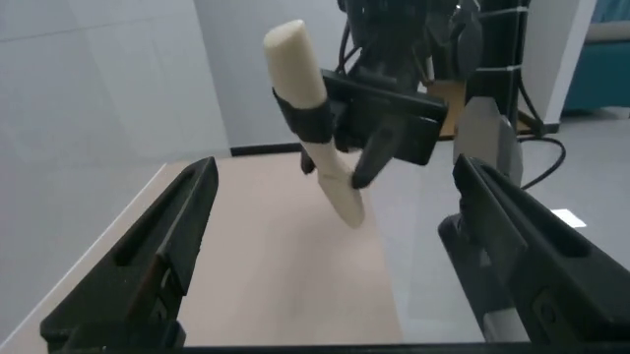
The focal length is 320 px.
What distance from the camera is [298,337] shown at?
1.432ft

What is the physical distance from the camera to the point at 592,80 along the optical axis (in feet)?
6.909

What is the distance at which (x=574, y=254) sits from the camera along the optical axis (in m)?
0.080

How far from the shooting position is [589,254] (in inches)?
3.08

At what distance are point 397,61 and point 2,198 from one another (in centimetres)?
51.7

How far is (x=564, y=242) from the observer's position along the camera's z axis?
3.26 inches

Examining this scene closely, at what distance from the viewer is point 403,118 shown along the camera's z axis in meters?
0.243

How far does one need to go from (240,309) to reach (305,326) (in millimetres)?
100

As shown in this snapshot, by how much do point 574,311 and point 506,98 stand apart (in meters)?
0.367

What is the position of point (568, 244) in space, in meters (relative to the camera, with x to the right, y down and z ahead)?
(0.066, 0.016, 0.082)

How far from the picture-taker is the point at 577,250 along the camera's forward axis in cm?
8.0

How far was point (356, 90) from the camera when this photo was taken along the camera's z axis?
0.815 feet

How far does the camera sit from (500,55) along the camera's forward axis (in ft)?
1.162

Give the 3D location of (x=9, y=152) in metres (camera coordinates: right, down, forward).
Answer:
(-0.404, -0.039, 0.419)

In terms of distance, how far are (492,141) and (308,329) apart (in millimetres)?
344

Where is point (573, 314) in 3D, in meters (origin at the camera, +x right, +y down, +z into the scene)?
(0.058, 0.030, 0.070)
